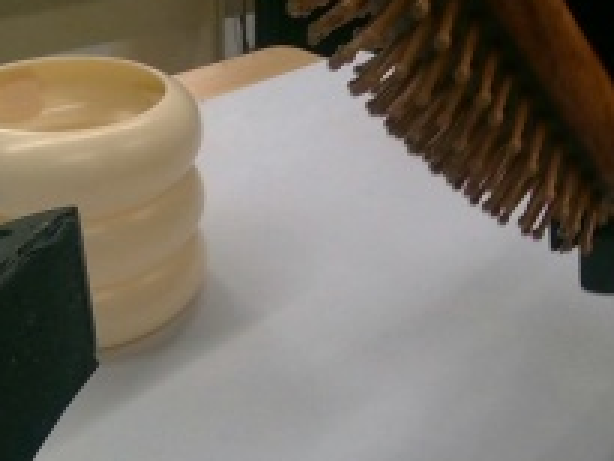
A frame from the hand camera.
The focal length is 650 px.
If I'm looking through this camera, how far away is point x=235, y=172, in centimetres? 41.5 cm
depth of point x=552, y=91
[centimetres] 13.2 cm
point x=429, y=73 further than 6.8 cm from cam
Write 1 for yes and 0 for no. 1
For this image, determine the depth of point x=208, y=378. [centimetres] 26.8 cm
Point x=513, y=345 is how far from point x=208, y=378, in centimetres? 13.5 cm
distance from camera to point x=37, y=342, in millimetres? 81 mm
